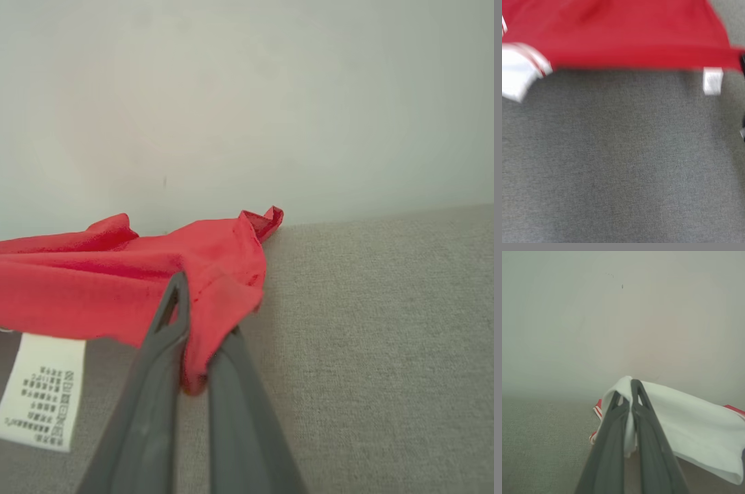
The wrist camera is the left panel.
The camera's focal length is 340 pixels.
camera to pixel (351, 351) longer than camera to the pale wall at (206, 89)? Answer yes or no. No
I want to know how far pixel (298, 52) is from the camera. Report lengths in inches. 15.2
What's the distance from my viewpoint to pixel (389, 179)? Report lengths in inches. 18.8
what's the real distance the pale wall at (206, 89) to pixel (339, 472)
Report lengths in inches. 15.8
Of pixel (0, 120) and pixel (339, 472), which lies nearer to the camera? pixel (339, 472)
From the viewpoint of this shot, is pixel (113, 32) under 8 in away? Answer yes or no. No
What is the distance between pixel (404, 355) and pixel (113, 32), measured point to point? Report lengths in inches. 17.1
